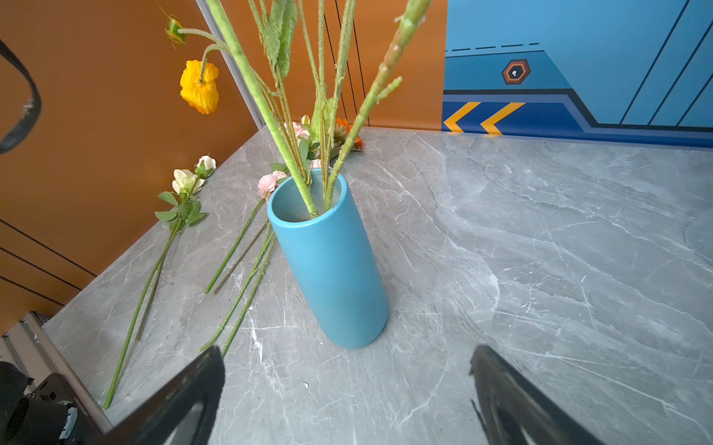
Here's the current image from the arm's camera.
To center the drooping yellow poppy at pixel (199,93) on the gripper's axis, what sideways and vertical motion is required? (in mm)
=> 186 mm left; 73 mm up
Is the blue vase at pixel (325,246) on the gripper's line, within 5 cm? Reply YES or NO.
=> YES
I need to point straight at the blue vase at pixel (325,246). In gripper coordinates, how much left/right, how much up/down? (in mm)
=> 16 mm left; 25 mm down
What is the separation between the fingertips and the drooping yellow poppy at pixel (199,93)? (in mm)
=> around 354 mm
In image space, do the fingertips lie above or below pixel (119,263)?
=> below
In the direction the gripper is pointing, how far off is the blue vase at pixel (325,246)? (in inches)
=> around 4.3 in
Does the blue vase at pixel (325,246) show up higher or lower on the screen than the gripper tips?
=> higher
